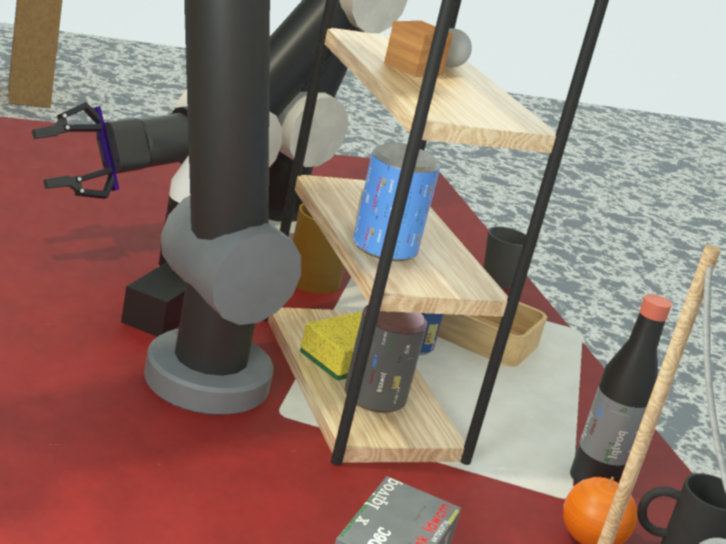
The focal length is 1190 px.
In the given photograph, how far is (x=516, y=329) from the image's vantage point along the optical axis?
1666mm

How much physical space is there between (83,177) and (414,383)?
0.491 m

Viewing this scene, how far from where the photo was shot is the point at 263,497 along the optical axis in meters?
1.197

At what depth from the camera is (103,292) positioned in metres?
1.519

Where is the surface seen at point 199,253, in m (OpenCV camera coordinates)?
(-0.172, -0.020, 1.258)

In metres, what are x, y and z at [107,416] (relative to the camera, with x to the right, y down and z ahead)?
(-0.271, 0.154, 1.268)

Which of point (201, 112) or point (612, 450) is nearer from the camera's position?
point (201, 112)

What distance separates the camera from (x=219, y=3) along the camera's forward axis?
3.673 ft

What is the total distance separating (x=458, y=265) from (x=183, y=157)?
468mm

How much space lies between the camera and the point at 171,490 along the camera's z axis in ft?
3.857

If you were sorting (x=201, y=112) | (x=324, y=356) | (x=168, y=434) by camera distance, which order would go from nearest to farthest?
(x=201, y=112) → (x=168, y=434) → (x=324, y=356)

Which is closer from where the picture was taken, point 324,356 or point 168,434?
point 168,434

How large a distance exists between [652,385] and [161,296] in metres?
0.581

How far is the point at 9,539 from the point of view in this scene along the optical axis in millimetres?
1059

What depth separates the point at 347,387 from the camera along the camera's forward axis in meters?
1.370

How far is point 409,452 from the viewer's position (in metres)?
1.306

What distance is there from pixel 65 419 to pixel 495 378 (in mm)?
456
